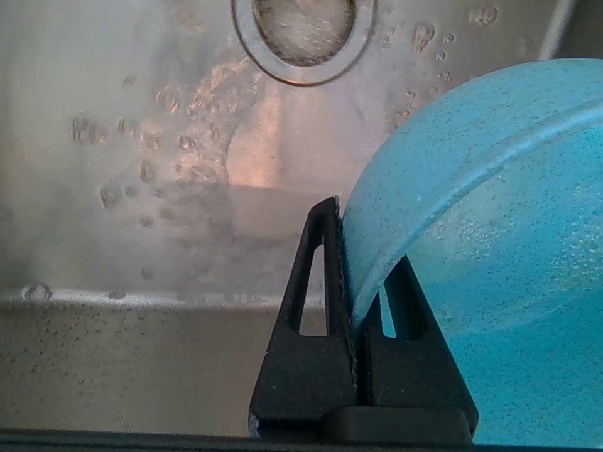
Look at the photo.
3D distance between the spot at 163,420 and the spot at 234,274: 138 millimetres
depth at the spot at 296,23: 320 millimetres
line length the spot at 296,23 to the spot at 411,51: 105 millimetres
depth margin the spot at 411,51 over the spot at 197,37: 46 millimetres
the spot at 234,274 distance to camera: 377 millimetres
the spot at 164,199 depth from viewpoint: 341 millimetres
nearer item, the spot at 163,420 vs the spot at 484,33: the spot at 163,420
